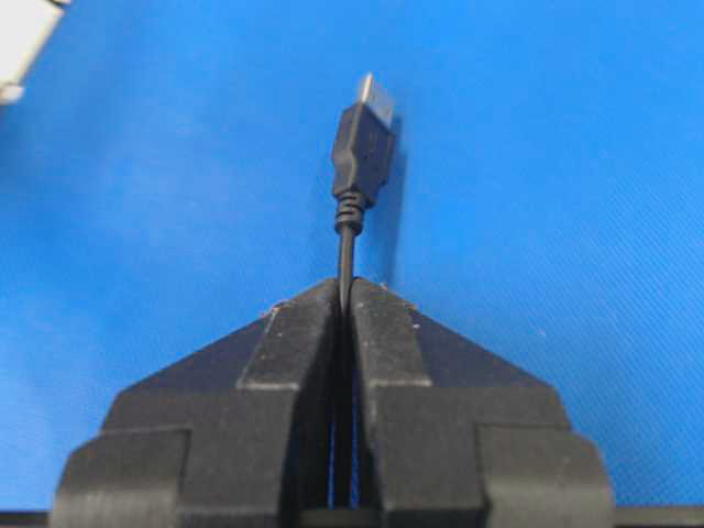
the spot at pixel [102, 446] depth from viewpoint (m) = 0.069
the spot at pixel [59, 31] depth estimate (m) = 0.222
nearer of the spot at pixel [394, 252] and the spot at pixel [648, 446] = spot at pixel [648, 446]
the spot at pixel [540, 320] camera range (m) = 0.169
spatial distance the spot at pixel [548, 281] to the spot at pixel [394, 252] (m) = 0.038
